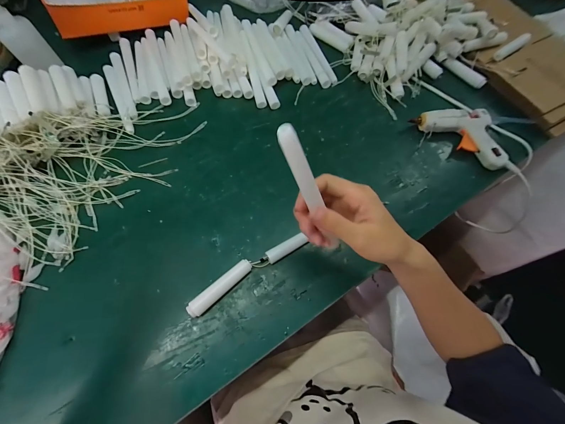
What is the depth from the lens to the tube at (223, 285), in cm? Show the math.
Opposite edges: (188, 314), (250, 262)
True size across the view ≈ 9.9 cm
Apparent size = √((250 − 188)² + (314 − 262)²) = 81 px
Focal length ≈ 260 px
Depth = focal length × true size ÷ apparent size = 260 × 9.9 ÷ 81 = 31.8 cm
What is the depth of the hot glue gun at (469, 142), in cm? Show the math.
Opposite edges: (419, 115), (507, 166)
True size across the view ≈ 16.3 cm
Apparent size = √((507 − 419)² + (166 − 115)²) = 102 px
Depth = focal length × true size ÷ apparent size = 260 × 16.3 ÷ 102 = 41.5 cm
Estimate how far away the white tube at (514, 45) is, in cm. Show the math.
Opposite edges: (493, 58), (531, 35)
True size across the view ≈ 8.0 cm
Apparent size = √((531 − 493)² + (58 − 35)²) = 44 px
Depth = focal length × true size ÷ apparent size = 260 × 8.0 ÷ 44 = 47.3 cm
